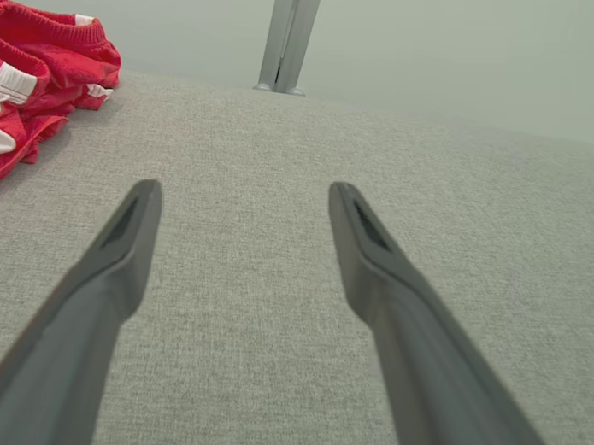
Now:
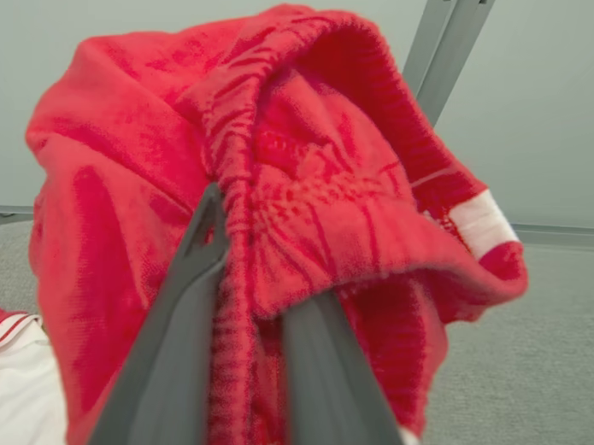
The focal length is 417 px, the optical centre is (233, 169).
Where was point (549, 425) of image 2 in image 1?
[309, 130]
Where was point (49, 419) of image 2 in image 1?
out of view
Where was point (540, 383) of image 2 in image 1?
[310, 117]
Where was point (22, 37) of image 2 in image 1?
out of view
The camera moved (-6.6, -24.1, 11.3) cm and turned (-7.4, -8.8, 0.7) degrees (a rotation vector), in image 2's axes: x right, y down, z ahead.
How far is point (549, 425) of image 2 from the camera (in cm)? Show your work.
Match in image 1: (309, 130)
Lens distortion: too large to triangulate
Depth ≈ 24.3 cm
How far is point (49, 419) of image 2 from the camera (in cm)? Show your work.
Match in image 1: out of view, so can't triangulate
Depth ≈ 22.7 cm
